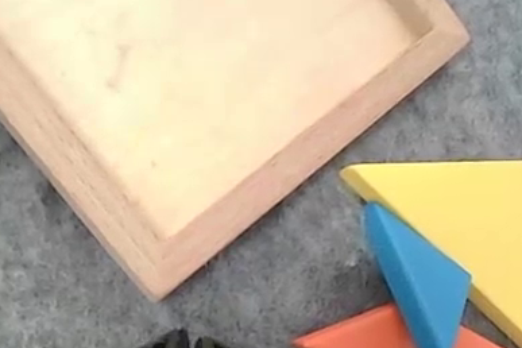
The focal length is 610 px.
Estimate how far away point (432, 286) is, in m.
0.158
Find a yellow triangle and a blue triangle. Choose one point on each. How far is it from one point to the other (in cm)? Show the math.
Yellow triangle: at (497, 242), depth ≈ 17.3 cm
Blue triangle: at (416, 285), depth ≈ 15.7 cm
Difference in the image plane ≈ 3.0 cm
Depth difference = 17.3 - 15.7 = 1.6 cm
Total distance = √(difference in the image plane² + depth difference²) = √(3.0² + 1.6²) = 3.4 cm
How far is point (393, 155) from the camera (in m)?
0.178
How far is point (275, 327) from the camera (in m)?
0.161
